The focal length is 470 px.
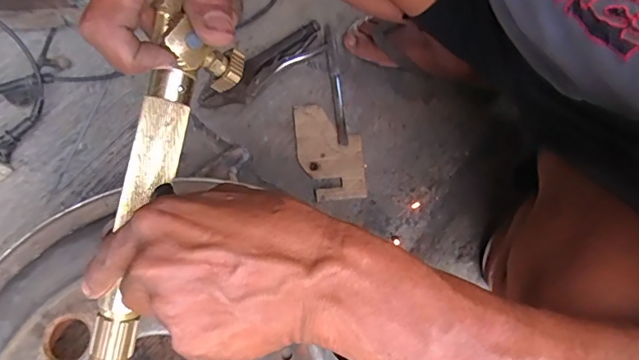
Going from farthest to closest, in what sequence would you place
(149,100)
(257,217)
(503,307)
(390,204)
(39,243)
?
1. (390,204)
2. (39,243)
3. (149,100)
4. (257,217)
5. (503,307)

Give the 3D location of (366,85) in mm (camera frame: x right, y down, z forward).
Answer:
(72, -144, 710)

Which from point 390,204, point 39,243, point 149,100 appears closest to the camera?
point 149,100

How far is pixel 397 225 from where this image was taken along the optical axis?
0.634 m

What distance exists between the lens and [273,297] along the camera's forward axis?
0.204 metres

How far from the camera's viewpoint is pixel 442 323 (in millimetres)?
195

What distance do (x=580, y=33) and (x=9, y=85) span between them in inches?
27.05

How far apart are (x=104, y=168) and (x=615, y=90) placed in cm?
59.1

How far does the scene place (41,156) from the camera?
65.1 centimetres

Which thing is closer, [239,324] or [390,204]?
[239,324]

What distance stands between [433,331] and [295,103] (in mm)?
542

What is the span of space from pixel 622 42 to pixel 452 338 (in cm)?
19.9

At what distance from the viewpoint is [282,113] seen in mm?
691

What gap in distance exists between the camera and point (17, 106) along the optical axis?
66.7cm

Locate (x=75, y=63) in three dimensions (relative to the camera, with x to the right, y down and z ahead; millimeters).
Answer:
(-366, -175, 699)

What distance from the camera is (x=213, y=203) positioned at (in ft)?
0.727

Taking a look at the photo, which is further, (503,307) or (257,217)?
(257,217)

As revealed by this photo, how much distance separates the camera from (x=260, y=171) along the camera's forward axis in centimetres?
65.9

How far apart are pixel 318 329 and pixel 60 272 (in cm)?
29.8

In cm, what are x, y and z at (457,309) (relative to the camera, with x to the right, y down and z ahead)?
(5.8, 5.4, 19.5)

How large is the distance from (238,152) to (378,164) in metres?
0.199

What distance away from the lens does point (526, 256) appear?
285 millimetres

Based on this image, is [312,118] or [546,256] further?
[312,118]
